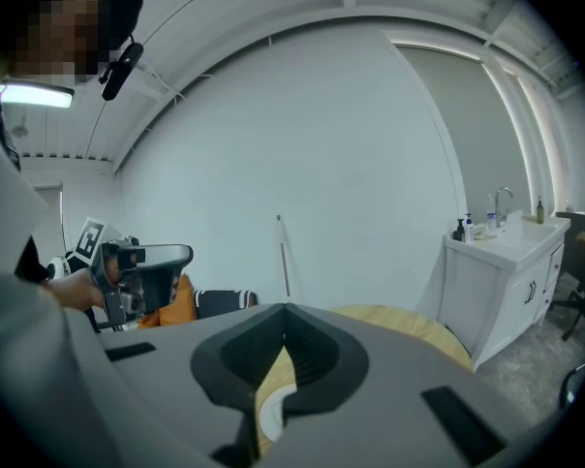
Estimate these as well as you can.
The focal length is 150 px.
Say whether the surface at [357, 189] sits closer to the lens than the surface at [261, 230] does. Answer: yes
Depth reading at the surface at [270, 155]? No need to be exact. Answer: approximately 809 millimeters
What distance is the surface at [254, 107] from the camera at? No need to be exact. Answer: approximately 789 millimeters
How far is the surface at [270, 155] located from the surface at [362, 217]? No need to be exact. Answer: approximately 628 millimeters
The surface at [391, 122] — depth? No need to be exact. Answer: approximately 580 millimeters
